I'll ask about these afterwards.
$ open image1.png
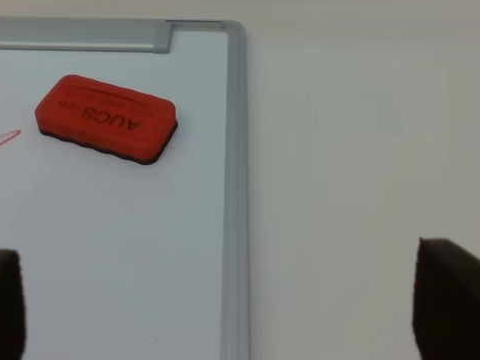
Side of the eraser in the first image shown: left.
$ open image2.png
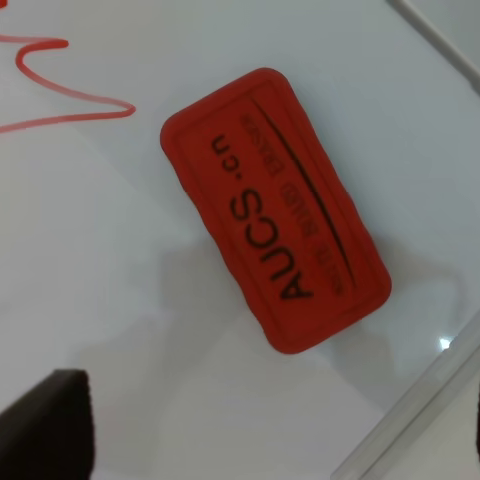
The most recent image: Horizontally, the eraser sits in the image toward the right.
